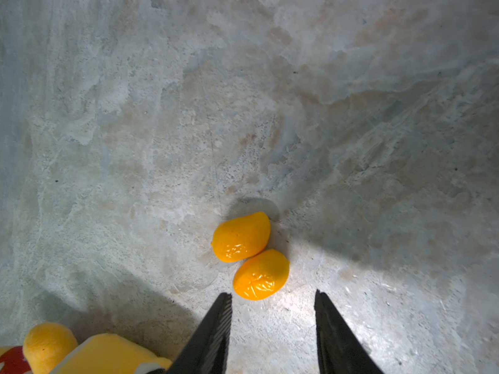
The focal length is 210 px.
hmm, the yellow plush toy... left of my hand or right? left
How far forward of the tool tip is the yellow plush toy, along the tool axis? about 3.0 cm
